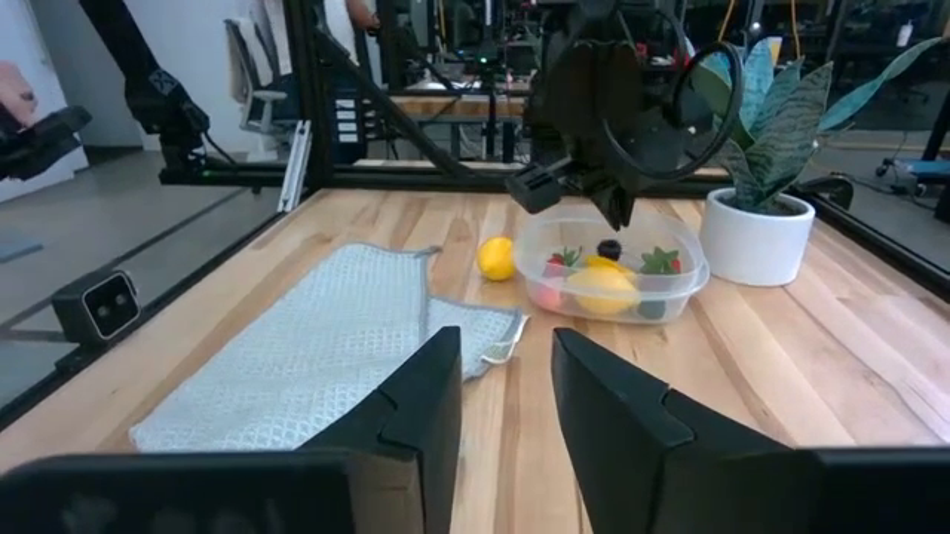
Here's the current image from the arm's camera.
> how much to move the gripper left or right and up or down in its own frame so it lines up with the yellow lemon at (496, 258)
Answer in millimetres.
11 mm to the right, 101 mm down
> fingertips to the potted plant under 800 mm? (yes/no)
yes
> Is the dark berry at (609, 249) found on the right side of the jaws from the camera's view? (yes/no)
yes
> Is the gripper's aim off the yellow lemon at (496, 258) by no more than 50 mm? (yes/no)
no
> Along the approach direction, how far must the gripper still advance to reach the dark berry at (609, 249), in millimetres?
368 mm
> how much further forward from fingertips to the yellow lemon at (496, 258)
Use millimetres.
341 mm
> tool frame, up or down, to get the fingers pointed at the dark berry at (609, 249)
down
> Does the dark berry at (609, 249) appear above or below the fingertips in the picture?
above
